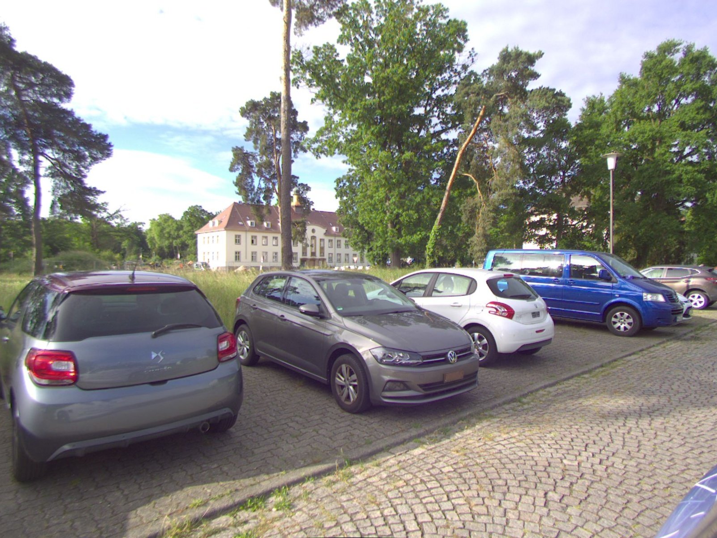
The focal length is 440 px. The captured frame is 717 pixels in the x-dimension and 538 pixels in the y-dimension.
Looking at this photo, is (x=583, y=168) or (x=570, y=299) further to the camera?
(x=583, y=168)

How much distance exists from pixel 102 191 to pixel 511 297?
149 feet

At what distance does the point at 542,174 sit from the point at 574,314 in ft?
157

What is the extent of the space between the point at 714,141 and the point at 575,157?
1322cm

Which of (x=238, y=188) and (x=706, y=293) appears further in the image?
(x=238, y=188)

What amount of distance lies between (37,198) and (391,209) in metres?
31.6

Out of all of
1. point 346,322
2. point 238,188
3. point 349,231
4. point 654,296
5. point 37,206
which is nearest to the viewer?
point 346,322

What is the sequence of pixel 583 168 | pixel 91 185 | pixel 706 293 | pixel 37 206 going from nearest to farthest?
1. pixel 706 293
2. pixel 37 206
3. pixel 91 185
4. pixel 583 168

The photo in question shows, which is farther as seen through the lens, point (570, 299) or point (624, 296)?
point (570, 299)

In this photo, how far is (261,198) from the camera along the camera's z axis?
5411cm

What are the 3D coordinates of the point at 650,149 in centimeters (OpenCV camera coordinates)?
(3547, -1398, 5454)

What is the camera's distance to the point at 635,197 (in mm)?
52402

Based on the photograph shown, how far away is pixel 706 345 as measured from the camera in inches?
338

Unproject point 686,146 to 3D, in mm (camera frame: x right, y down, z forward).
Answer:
(38282, -13698, 52271)

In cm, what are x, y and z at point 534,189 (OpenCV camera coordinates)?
(1907, -827, 4845)

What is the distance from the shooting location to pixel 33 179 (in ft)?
125

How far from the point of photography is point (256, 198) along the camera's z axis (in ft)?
175

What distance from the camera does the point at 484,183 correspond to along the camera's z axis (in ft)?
147

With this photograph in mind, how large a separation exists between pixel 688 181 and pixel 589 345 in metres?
49.4

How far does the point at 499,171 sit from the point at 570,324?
3197 cm

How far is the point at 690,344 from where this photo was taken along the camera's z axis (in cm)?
891

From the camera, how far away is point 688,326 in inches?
447

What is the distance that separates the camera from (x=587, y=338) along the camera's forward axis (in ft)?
31.2
